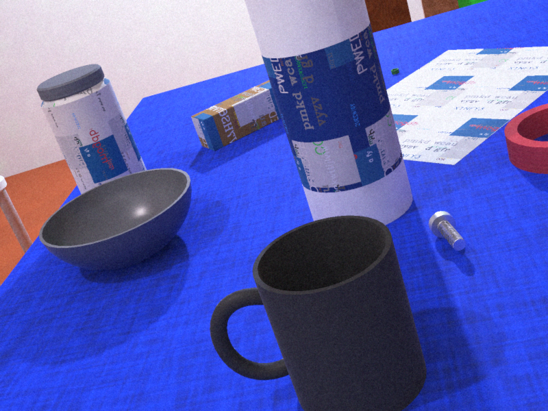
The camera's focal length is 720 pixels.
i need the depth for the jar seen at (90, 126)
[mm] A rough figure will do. 765
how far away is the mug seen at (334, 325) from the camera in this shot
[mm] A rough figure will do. 365
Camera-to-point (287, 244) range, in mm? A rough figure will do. 423
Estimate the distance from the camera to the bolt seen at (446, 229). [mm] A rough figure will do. 524
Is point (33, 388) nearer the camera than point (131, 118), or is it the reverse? point (33, 388)
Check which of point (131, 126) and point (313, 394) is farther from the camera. point (131, 126)
